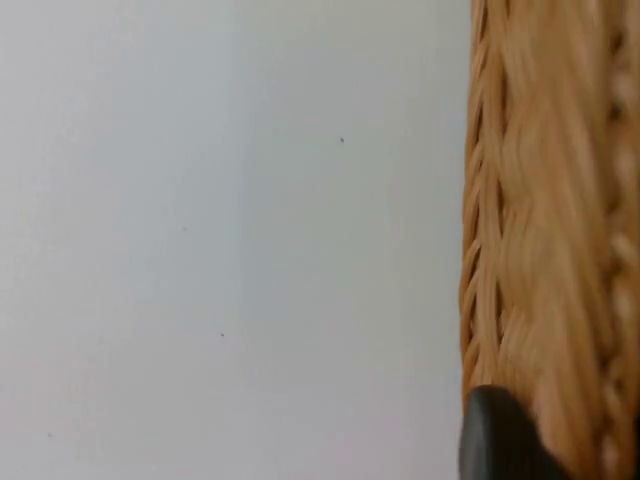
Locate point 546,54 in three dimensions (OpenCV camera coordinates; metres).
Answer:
(0.038, -0.033, 0.104)

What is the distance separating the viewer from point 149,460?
169mm

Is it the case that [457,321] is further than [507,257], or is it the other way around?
[457,321]

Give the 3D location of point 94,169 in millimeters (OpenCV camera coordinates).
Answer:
(-64, -23, 172)

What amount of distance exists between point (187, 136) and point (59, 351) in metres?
0.069

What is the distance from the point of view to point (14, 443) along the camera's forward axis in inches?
6.37

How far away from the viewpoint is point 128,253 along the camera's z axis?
0.566 ft

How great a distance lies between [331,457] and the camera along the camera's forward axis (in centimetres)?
18.0

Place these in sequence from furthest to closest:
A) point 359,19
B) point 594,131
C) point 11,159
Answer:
1. point 359,19
2. point 11,159
3. point 594,131

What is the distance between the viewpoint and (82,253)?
17.0 centimetres

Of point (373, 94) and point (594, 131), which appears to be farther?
point (373, 94)

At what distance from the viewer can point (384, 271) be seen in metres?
0.189

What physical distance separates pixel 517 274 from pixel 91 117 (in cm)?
12.5

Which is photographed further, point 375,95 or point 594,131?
point 375,95

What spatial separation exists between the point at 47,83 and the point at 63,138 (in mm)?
16

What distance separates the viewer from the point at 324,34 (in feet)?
0.630

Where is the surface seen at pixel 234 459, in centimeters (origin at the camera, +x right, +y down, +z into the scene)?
(-2.5, 5.9, 17.4)

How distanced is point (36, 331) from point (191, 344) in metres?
0.041

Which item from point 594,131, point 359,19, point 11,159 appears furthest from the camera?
point 359,19

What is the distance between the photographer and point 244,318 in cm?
17.8

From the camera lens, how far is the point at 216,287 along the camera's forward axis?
0.177 meters

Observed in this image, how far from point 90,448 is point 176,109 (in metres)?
0.097
